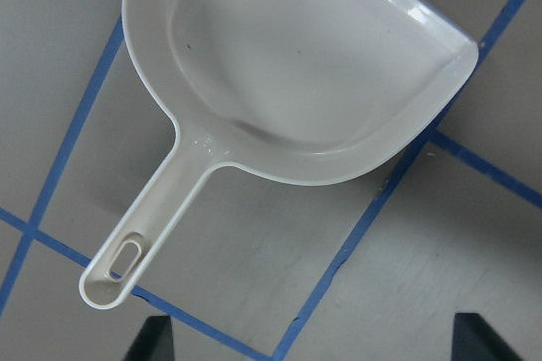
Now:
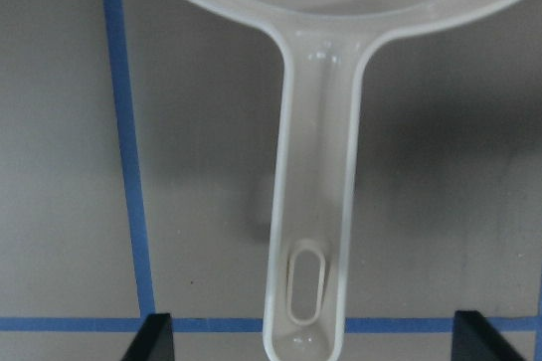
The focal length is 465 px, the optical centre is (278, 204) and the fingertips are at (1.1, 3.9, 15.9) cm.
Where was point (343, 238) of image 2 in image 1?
[153, 247]
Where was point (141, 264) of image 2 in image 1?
[47, 191]
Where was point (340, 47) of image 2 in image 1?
[216, 146]
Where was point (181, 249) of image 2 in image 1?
[78, 197]
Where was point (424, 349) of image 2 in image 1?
[196, 341]
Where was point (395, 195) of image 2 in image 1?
[223, 241]
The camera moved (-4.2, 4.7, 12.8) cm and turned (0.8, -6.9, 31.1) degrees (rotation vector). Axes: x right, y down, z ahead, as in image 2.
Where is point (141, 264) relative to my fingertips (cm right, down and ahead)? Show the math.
Match in image 1: (47, 191)
Lens distortion: small
Corrected for the turn = (47, 191) rotated by (-0.8, 6.9, -31.1) degrees = (137, 299)
Disparity in y = 299 - 264 = 35 px
Pixels from centre = 299 - 204 = 95 px
Depth = (focal length × move down - pixels from centre × move ahead) / disparity = (465 × 4.7 - 95 × 12.8) / 35 = (2185.5 - 1216) / 35 = 969.5 / 35 = 27.7 cm
Right of the camera = (x - centre x) × depth / focal length = (141 - 278) × 27.7 / 465 = -8.2 cm
Down from the camera = (y - centre y) × depth / focal length = (264 - 204) × 27.7 / 465 = 3.6 cm
From the fingertips = (right, down, depth) - fingertips = (-8.2, 3.6, 27.7) - (1.1, 3.9, 15.9) = (-9.3, -0.3, 11.8) cm
Between the fingers? no
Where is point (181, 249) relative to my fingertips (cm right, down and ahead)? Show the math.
Match in image 1: (78, 197)
Lens distortion: small
Corrected for the turn = (78, 197) rotated by (-0.8, 6.9, -31.1) degrees = (164, 289)
Disparity in y = 289 - 249 = 40 px
Pixels from centre = 289 - 204 = 85 px
Depth = (focal length × move down - pixels from centre × move ahead) / disparity = (465 × 4.7 - 85 × 12.8) / 40 = (2185.5 - 1088) / 40 = 1097.5 / 40 = 27.4 cm
Right of the camera = (x - centre x) × depth / focal length = (181 - 278) × 27.4 / 465 = -5.7 cm
Down from the camera = (y - centre y) × depth / focal length = (249 - 204) × 27.4 / 465 = 2.7 cm
From the fingertips = (right, down, depth) - fingertips = (-5.7, 2.7, 27.4) - (1.1, 3.9, 15.9) = (-6.8, -1.2, 11.5) cm
Between the fingers? no
